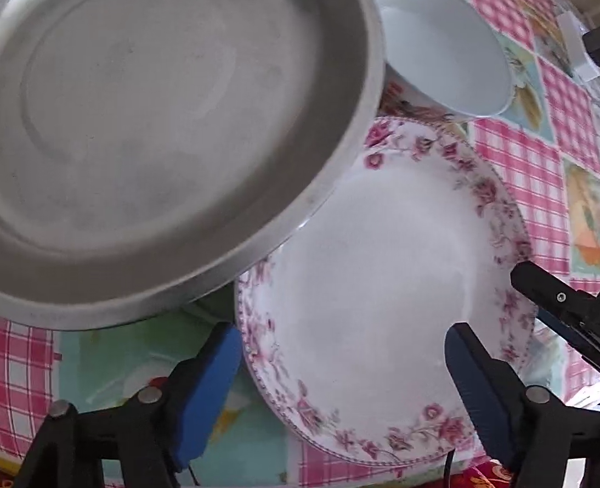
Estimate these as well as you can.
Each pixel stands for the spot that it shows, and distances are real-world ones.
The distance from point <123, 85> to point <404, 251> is 6.6 inches.
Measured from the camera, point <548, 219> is 9.0 inches away.
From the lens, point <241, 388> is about 5.9 inches away.
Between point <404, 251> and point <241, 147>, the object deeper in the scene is point <404, 251>.
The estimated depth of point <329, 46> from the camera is 5.4 inches.
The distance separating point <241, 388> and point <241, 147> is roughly 4.3 inches.
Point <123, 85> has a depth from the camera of 5.0 inches.
